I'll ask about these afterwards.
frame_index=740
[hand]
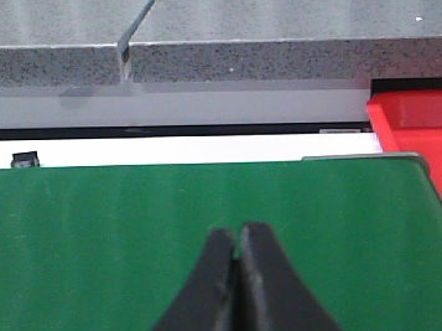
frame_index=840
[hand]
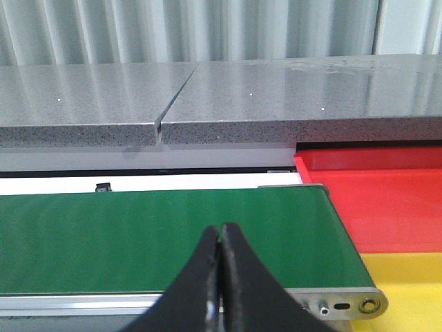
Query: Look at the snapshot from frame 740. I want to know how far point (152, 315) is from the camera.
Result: 27.8cm
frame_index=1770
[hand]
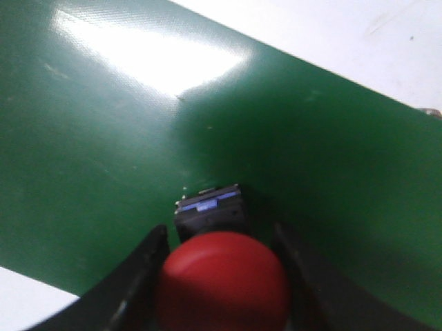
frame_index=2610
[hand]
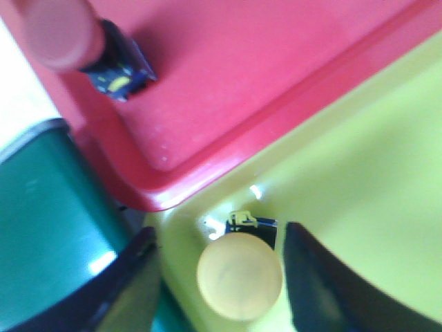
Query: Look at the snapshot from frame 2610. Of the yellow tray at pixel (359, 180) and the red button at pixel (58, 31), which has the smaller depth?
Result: The red button
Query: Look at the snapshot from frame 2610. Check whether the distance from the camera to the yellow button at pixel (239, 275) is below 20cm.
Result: Yes
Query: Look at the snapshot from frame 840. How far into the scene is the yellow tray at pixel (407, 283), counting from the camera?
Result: 33.6cm
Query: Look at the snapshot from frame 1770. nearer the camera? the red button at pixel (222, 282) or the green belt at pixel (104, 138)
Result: The red button
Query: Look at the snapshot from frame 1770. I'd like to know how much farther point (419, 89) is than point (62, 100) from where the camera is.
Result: 7.0cm
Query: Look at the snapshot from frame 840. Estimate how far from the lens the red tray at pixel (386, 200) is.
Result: 47.4cm
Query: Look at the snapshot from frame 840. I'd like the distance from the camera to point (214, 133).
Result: 53.4cm
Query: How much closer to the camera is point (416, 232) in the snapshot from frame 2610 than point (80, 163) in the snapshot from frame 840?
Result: 37.7cm
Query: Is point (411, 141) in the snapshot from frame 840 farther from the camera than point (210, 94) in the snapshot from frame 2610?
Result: Yes
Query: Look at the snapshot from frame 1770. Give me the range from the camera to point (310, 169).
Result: 16.4cm
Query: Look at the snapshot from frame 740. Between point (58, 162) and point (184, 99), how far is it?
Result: 12.6cm
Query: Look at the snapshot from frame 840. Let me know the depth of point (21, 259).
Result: 29.4cm
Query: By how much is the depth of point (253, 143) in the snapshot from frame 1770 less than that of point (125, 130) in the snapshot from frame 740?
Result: 42.5cm
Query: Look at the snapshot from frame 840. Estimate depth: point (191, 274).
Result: 8.1cm
